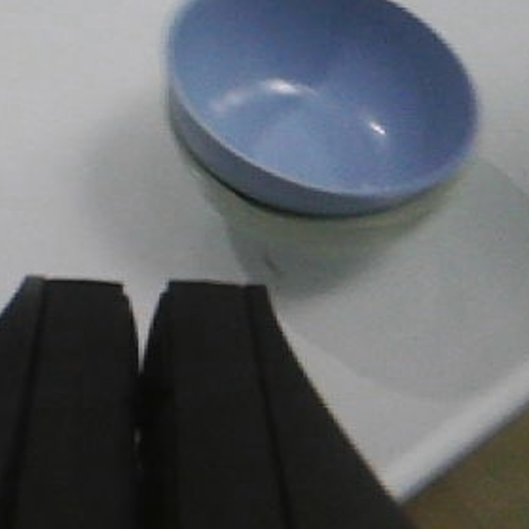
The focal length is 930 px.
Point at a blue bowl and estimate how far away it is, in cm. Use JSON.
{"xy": [319, 95], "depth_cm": 45.1}
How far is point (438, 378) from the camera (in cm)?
37.4
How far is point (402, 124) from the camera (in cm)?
42.5
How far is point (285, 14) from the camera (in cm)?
44.7
